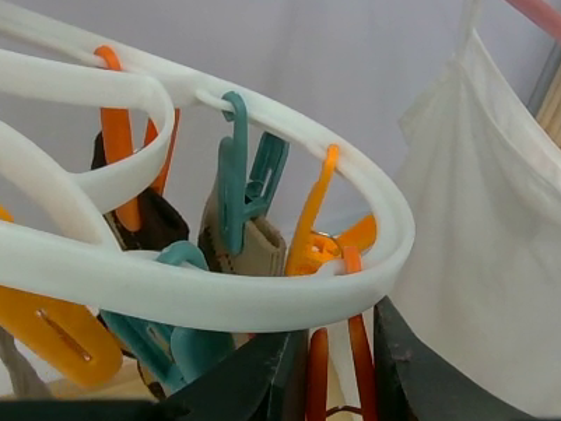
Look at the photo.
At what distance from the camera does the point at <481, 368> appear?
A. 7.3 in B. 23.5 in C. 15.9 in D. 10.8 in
C
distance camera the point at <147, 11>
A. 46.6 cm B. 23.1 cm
A
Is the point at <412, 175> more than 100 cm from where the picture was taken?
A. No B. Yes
A
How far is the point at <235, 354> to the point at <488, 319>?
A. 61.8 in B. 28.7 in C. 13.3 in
C
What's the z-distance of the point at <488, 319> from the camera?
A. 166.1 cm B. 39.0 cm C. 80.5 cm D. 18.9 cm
B
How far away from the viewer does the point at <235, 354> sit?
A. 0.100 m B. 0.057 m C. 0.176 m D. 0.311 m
A
